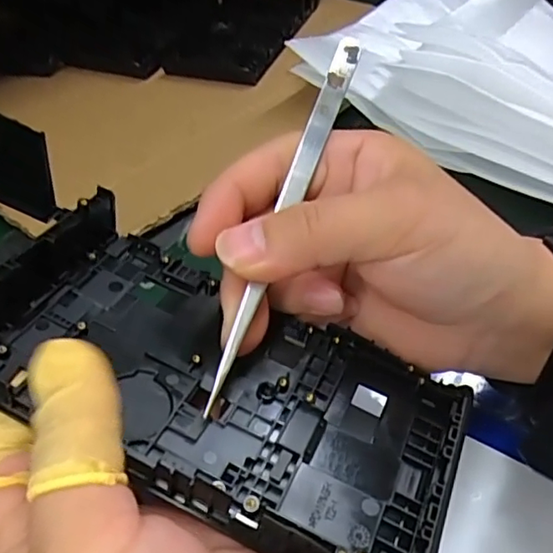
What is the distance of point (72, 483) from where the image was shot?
0.117m

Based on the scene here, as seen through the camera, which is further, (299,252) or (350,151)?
(350,151)

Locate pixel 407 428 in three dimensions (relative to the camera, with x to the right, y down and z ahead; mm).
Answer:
(41, 48, 179)

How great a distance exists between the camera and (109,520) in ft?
0.372

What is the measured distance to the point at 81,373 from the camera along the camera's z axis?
136 mm

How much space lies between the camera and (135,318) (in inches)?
7.53

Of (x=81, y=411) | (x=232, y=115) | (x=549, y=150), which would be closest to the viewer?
(x=81, y=411)

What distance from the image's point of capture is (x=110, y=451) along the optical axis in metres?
0.127

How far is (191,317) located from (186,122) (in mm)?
269

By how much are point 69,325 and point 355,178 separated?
0.336 ft

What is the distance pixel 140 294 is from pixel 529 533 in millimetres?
167

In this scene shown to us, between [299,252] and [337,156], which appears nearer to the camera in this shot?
[299,252]

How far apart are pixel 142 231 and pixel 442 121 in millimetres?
201

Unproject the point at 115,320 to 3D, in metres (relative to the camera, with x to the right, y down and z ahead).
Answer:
(-0.052, 0.015, 0.189)

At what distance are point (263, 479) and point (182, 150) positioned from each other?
291 millimetres

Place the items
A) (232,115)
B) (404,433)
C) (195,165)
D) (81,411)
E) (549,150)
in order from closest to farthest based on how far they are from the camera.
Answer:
(81,411) < (404,433) < (549,150) < (195,165) < (232,115)

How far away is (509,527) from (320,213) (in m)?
0.142

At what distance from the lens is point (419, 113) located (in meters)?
0.370

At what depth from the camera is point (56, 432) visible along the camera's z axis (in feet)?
0.411

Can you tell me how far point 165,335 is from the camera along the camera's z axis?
188 millimetres

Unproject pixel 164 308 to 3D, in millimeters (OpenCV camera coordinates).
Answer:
(-38, 11, 196)

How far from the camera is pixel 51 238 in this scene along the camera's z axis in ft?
0.612

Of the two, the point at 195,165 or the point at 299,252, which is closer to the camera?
the point at 299,252
